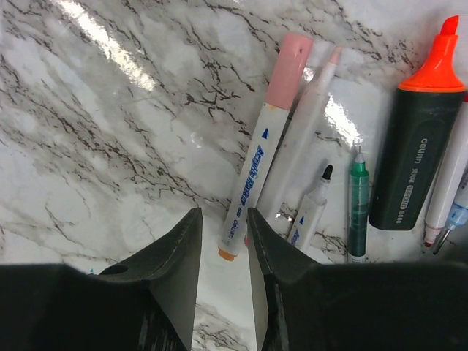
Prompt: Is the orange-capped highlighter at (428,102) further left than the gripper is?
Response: No

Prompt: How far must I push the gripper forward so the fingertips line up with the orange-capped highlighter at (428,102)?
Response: 1.8 centimeters

